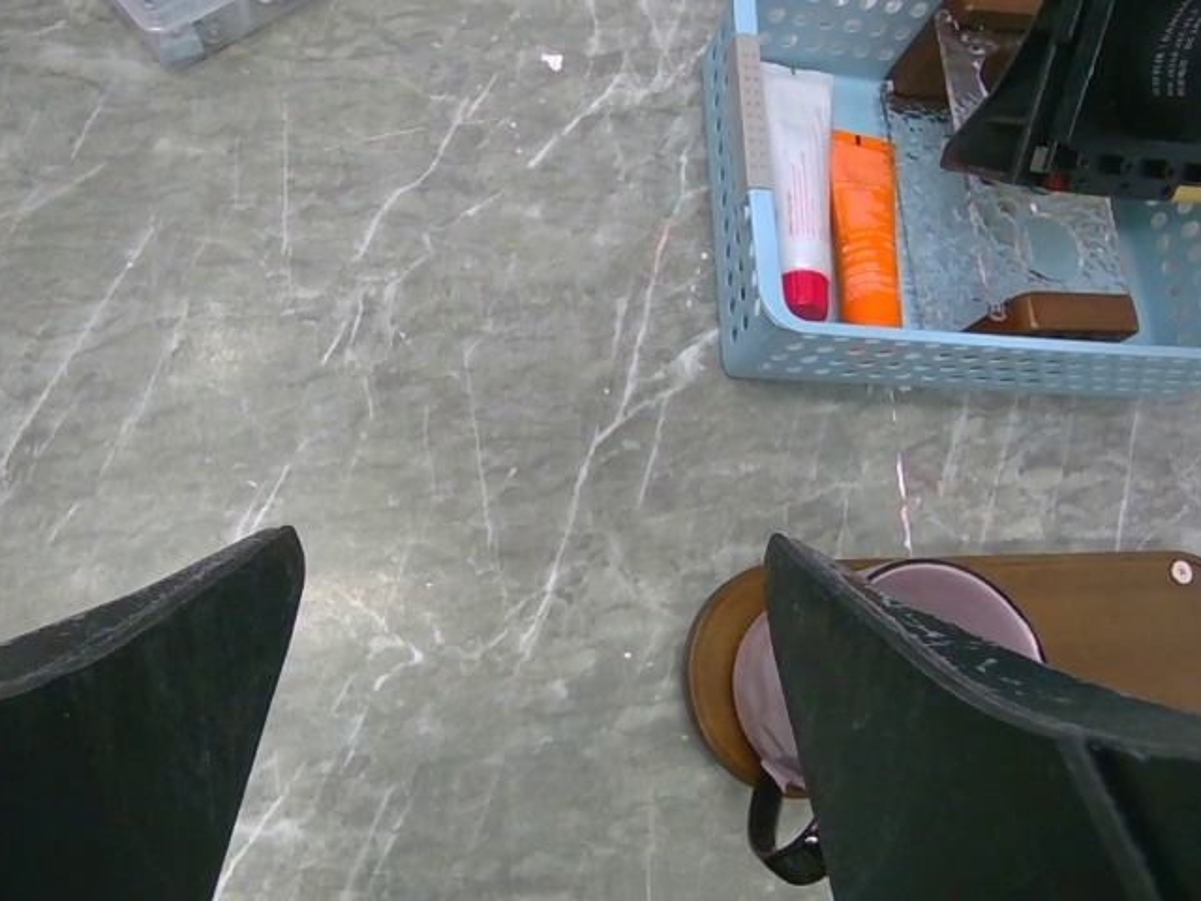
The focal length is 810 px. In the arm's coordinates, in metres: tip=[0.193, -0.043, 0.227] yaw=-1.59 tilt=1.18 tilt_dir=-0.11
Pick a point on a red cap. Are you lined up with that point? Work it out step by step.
Red cap: pixel (805, 282)
Going straight down, the gripper lands at: (443, 633)
Gap right in the picture ≈ 0.167 m
Gap up in the picture ≈ 0.171 m
Picture right, in the arm's axes = (cos(yaw), sin(yaw)) = (cos(-1.59), sin(-1.59)) = (-0.019, -1.000)
Picture up, in the arm's axes = (-sin(yaw), cos(yaw)) = (1.000, -0.019)
Move = gap right × picture right + gap up × picture up = 0.167 × (-0.019, -1.000) + 0.171 × (1.000, -0.019) = (0.168, -0.170) m
New position = tip + move = (0.193, -0.043) + (0.168, -0.170) = (0.361, -0.213) m
Distance to move = √(0.168² + (-0.170)²) = 0.239 m
Lined up (within 0.02 m)? 0.239 ≥ 0.02, so no
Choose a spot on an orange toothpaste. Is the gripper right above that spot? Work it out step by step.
Orange toothpaste: pixel (860, 154)
Going straight down, the gripper lands at: (443, 633)
Gap right in the picture ≈ 0.216 m
Gap up in the picture ≈ 0.264 m
Picture right, in the arm's axes = (cos(yaw), sin(yaw)) = (cos(-1.59), sin(-1.59)) = (-0.019, -1.000)
Picture up, in the arm's axes = (-sin(yaw), cos(yaw)) = (1.000, -0.019)
Move = gap right × picture right + gap up × picture up = 0.216 × (-0.019, -1.000) + 0.264 × (1.000, -0.019) = (0.260, -0.221) m
New position = tip + move = (0.193, -0.043) + (0.260, -0.221) = (0.453, -0.264) m
Distance to move = √(0.260² + (-0.221)²) = 0.341 m
Lined up (within 0.02 m)? 0.341 ≥ 0.02, so no
